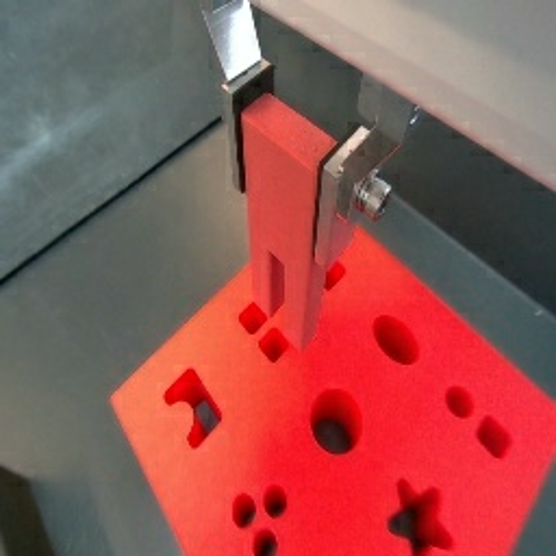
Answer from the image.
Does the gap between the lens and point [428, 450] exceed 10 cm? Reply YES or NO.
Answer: YES
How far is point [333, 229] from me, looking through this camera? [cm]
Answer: 12.0 cm
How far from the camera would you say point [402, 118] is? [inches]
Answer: 3.8 in
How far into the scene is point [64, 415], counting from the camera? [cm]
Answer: 29.3 cm
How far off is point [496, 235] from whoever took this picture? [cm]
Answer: 32.4 cm
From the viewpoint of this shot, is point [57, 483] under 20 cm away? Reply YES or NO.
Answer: NO
